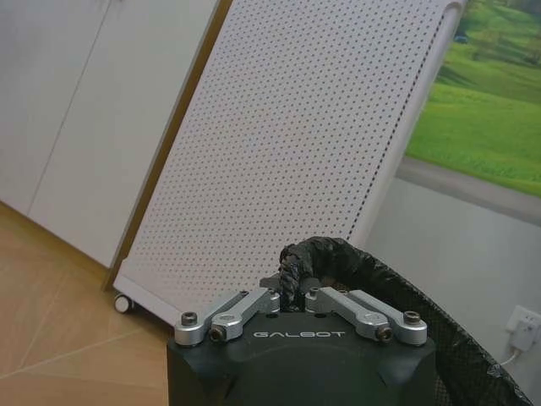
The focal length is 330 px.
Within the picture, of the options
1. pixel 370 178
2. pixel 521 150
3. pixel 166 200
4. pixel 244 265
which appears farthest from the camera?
pixel 521 150

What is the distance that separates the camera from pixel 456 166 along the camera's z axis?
113.0 centimetres

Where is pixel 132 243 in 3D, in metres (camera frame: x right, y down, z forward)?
(-0.394, 0.103, 0.950)

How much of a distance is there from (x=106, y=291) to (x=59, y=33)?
2.899 feet

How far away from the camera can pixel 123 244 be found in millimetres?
953

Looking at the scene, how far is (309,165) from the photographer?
764mm

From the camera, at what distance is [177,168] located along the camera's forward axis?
0.889 metres

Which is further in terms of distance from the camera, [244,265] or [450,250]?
[450,250]

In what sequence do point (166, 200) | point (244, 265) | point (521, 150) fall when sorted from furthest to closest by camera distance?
point (521, 150) > point (166, 200) > point (244, 265)

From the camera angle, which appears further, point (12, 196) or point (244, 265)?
point (12, 196)

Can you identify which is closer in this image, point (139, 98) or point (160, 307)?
point (160, 307)

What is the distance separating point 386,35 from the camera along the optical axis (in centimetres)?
73.5

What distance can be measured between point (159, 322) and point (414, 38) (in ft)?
3.122

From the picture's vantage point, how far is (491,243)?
1072mm

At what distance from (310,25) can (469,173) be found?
73.2 cm

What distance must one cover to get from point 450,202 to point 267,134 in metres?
0.715

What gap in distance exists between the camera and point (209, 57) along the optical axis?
89.0 centimetres

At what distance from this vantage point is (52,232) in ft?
3.428

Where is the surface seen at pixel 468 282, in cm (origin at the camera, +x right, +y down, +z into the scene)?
(64.9, 24.9, 108.2)

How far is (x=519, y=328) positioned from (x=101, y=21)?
162.5 centimetres

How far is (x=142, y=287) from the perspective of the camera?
2.868ft

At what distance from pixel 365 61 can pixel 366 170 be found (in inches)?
9.82

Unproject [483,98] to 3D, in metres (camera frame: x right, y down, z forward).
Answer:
(0.727, -0.369, 1.123)
